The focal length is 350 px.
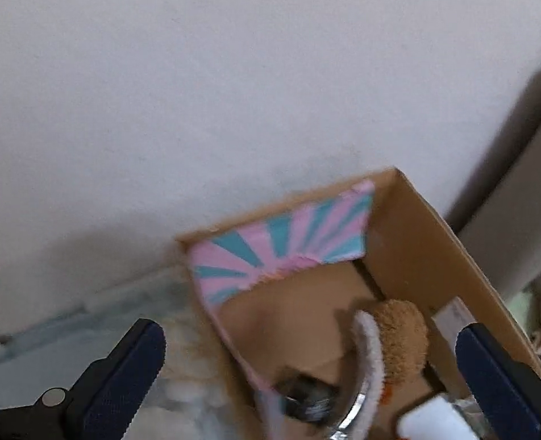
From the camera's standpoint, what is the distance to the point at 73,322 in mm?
274

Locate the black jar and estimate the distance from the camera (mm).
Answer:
(306,396), 232 mm

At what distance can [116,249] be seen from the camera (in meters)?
0.246

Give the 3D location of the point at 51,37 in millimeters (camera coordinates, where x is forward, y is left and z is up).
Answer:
(119, 101, 83)

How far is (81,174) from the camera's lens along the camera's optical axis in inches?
7.26

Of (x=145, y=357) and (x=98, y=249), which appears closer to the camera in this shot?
(x=145, y=357)

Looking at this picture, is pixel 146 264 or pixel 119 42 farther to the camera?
pixel 146 264

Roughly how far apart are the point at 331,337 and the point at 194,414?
131 millimetres

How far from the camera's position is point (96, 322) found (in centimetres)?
27.8

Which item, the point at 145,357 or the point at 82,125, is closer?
the point at 145,357

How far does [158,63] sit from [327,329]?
0.233 metres

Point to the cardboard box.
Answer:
(448,240)

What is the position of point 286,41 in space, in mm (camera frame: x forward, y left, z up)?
(170, -6, 95)

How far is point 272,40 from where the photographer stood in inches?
6.55

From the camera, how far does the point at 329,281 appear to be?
30.3 cm

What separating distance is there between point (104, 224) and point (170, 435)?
0.173 m

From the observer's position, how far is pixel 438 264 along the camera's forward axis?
22.6 centimetres

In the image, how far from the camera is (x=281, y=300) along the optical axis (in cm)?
29.3

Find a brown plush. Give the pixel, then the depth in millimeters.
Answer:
(403, 332), 235 millimeters

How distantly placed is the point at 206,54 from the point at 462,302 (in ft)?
0.723
